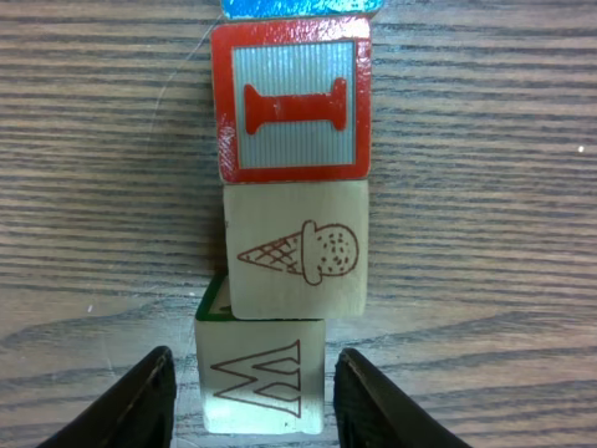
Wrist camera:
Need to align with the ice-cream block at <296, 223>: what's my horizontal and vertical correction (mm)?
9 right, 37 up

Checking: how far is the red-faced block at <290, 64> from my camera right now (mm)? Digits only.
75

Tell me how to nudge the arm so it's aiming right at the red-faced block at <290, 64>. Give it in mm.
7 right, 67 up

